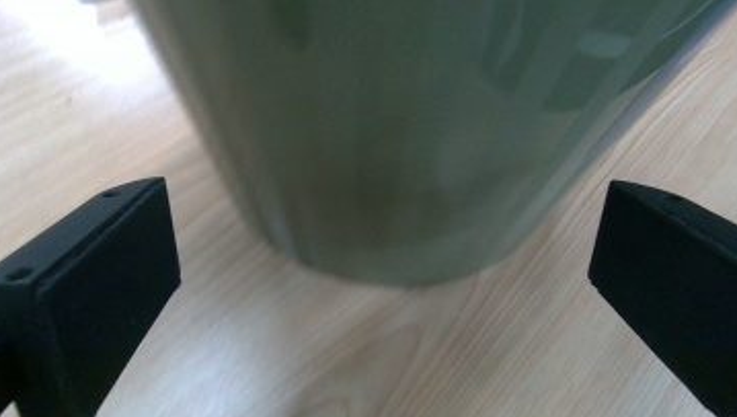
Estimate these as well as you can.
(1) Give the depth of the surface at (298, 263) relative to the camera.
Solution: approximately 182 mm
(2) what depth is the surface at (17, 220) at
Solution: approximately 187 mm
(3) Compute the depth of the surface at (97, 181) in camera coordinates.
Solution: approximately 201 mm
(4) Work out how far the surface at (360, 274) is from the camera's viewpoint.
Solution: approximately 170 mm
(5) Would you say the surface at (120, 411) or the surface at (91, 134) is farther from the camera?
Solution: the surface at (91, 134)
(6) What depth would a depth sensor at the camera report for the surface at (567, 389)?
Solution: approximately 159 mm
